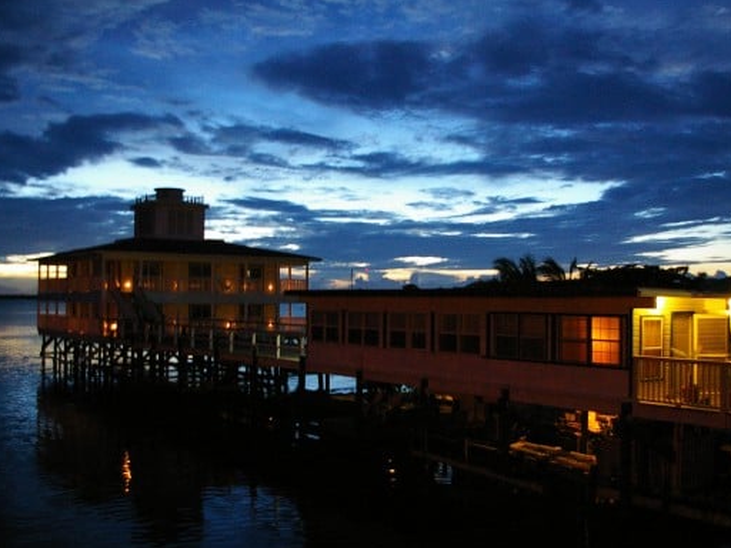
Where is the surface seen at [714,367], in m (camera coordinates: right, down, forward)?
(8.23, 2.21, 19.86)

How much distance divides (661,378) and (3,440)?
3098cm

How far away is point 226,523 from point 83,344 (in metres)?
41.6

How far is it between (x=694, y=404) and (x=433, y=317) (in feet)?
31.2

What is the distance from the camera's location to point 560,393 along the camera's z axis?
22614mm

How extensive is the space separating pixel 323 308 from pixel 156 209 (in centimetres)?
3452

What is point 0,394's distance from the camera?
57.3 m

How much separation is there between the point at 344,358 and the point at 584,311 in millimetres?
11205

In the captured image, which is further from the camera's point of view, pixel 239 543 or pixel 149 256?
pixel 149 256

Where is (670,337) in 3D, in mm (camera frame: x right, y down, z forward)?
(7793, 1628, 21538)

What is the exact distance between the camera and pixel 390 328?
2872cm

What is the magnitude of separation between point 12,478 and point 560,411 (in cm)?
2054

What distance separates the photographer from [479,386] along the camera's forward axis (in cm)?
2513

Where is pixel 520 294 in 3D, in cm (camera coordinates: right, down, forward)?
(432, 58, 2348)

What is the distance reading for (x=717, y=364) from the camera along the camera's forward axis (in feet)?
60.2

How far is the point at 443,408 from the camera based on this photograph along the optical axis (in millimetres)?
31532

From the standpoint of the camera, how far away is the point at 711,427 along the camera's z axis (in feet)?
63.5

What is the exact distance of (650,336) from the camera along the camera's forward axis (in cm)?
2125

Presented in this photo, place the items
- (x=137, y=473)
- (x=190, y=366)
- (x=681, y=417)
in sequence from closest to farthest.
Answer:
(x=681, y=417) → (x=137, y=473) → (x=190, y=366)

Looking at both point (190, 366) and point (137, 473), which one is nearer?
point (137, 473)

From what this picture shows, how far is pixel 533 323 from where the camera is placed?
23.5 m

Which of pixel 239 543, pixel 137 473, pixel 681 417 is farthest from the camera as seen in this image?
pixel 137 473
